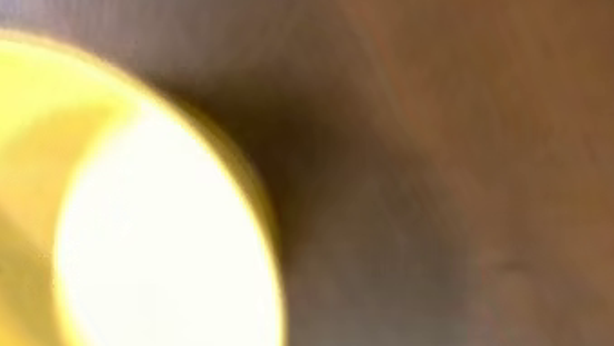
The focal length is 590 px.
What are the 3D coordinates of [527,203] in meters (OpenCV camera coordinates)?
(0.061, 0.008, 0.156)

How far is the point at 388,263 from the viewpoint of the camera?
167mm

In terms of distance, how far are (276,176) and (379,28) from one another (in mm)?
49

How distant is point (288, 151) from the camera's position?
0.167 metres

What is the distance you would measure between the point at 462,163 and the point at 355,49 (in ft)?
0.137

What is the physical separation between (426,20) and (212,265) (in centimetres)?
9.1

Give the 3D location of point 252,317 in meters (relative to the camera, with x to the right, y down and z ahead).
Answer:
(-0.016, 0.043, 0.173)

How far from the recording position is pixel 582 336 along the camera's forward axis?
0.523 feet

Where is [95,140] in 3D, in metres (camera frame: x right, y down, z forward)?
(-0.059, -0.009, 0.173)

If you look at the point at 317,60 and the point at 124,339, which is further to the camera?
the point at 124,339

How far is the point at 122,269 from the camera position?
0.180m

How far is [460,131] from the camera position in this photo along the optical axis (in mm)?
157

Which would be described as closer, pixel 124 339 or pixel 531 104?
pixel 531 104

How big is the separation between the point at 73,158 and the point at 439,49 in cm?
10.6

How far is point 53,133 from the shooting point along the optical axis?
0.171 metres

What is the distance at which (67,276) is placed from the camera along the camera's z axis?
18.3cm

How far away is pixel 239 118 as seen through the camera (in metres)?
0.168

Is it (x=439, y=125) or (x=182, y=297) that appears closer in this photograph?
(x=439, y=125)

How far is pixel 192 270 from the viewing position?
17.5 centimetres

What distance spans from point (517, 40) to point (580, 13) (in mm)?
17

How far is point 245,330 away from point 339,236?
0.132 ft
